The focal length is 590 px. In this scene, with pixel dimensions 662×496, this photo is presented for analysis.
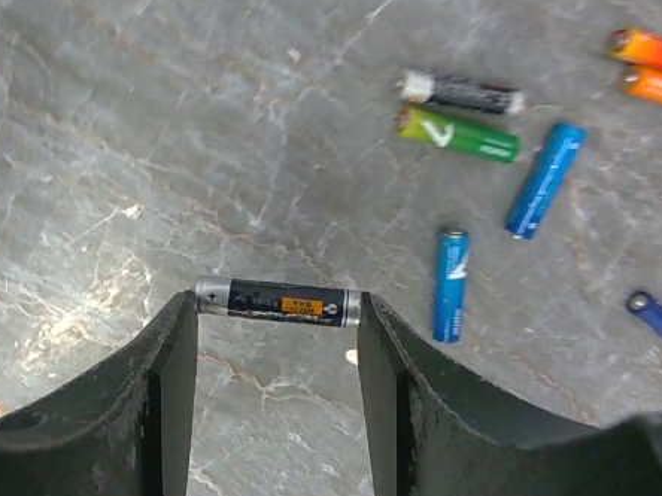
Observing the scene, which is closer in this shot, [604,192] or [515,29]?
[515,29]

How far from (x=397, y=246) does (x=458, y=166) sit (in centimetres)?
3.6

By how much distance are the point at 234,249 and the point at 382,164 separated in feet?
0.194

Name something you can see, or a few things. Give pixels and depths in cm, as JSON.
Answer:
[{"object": "dark battery", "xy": [276, 301], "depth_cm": 14.3}]

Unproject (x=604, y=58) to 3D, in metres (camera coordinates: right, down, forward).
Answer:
(0.096, -0.067, 0.211)

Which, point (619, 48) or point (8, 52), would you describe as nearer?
point (8, 52)

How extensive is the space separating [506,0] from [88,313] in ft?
0.579

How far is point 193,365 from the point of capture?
0.430 ft

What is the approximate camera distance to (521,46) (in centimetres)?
20.2

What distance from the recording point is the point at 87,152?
179 mm

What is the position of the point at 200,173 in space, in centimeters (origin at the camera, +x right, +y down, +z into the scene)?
(-4.3, -2.5, 19.0)

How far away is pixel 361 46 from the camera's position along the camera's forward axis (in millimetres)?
189

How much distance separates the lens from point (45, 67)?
0.554 feet

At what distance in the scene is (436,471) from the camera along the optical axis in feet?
0.252

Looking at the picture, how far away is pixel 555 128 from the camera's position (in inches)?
8.28

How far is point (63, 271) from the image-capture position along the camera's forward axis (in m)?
0.189

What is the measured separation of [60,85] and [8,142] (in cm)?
2.4

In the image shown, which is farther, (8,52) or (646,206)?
(646,206)
